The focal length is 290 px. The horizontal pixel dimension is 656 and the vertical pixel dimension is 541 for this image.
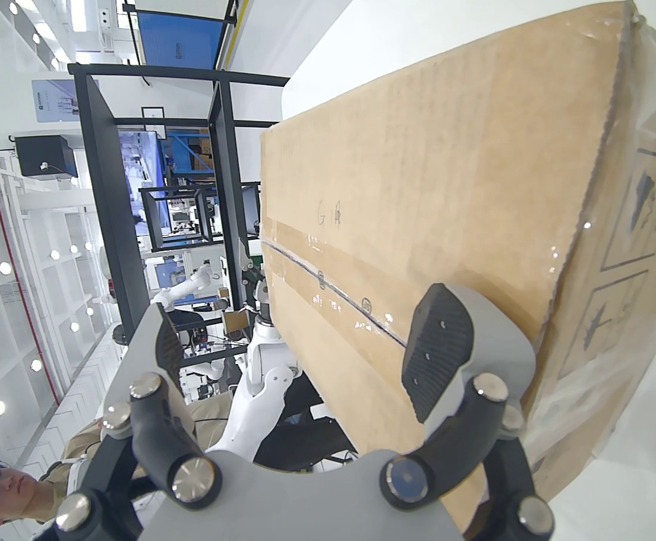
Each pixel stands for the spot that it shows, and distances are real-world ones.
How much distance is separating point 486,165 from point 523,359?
5.8 centimetres

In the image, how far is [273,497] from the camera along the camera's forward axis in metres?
0.051

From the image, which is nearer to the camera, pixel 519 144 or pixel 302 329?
pixel 519 144

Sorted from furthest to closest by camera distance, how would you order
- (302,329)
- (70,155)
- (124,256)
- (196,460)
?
(70,155)
(124,256)
(302,329)
(196,460)

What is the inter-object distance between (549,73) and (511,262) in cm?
5.1

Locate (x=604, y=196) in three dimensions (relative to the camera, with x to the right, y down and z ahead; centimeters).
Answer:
(6.8, -1.8, 6.8)

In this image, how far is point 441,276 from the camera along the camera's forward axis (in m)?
0.112

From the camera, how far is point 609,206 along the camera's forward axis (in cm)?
7.0

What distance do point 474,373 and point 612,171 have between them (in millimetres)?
61

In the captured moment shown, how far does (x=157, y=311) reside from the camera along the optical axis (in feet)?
0.332

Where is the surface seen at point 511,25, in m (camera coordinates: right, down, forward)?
(0.145, -0.193, 0.212)

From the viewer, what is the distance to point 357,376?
0.187 meters

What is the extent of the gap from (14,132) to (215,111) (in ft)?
10.378

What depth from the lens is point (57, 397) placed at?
362.5 cm

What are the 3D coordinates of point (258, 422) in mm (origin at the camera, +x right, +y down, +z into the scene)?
(-125, 271, 497)

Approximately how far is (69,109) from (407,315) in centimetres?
388.4

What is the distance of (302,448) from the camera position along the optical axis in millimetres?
878

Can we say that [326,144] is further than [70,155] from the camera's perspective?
No

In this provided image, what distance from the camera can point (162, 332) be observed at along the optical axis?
0.095m

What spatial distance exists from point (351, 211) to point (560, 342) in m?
0.109

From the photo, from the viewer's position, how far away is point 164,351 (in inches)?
3.63

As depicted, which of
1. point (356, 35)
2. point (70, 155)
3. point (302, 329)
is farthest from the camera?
point (70, 155)

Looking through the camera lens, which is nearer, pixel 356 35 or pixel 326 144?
pixel 326 144
